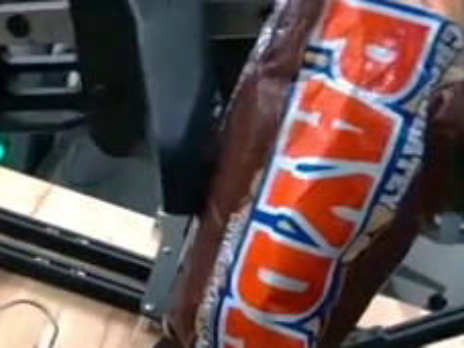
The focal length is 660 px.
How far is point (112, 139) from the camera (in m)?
0.162
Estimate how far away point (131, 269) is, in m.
0.683
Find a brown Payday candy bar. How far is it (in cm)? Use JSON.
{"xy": [353, 96], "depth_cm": 7.9}
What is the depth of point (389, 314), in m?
0.755
